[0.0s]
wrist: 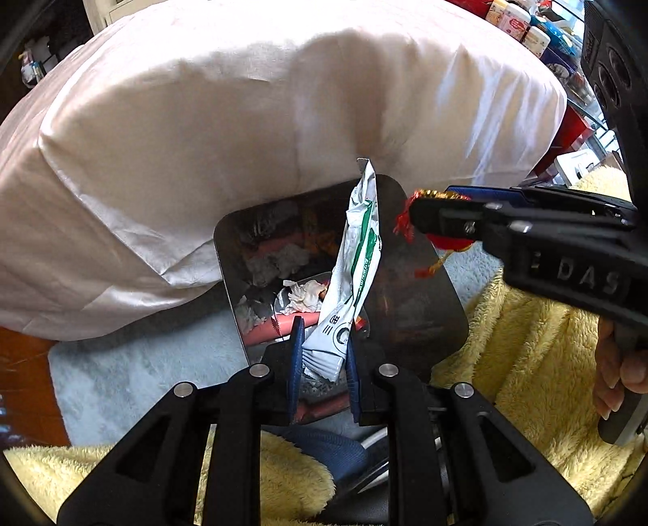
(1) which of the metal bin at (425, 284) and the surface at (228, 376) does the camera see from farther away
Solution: The surface at (228, 376), it's more distant.
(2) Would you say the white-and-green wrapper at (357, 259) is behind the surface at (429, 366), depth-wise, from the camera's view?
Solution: no
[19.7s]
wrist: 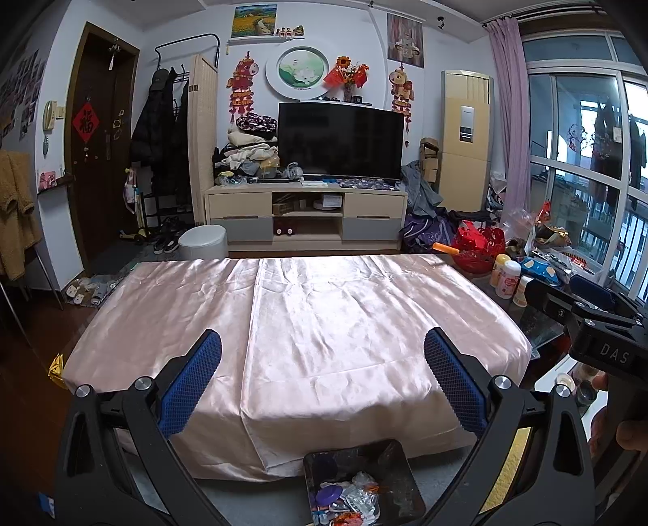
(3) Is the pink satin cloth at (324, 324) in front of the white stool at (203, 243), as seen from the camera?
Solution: yes
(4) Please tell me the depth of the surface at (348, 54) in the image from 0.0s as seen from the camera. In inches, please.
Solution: I'd estimate 4.4 in.
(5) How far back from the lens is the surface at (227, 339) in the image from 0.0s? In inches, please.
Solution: It's about 15.3 in away.
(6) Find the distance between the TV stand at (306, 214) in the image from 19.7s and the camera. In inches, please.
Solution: That's 70.9 in.
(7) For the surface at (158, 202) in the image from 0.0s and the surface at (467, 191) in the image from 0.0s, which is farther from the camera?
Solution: The more distant is the surface at (158, 202) in the image from 0.0s.
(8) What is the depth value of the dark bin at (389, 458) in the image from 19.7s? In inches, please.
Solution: Around 15.3 in.
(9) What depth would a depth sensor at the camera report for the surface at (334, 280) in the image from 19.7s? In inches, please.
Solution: Estimated at 26.3 in.
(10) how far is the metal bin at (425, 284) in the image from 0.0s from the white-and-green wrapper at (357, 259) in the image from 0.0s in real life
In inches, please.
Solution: Straight line: 5.1 in.
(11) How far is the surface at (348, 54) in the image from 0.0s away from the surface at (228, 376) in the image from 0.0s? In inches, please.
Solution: Best guess: 17.7 in.
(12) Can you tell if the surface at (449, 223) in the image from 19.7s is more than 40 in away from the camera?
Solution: yes
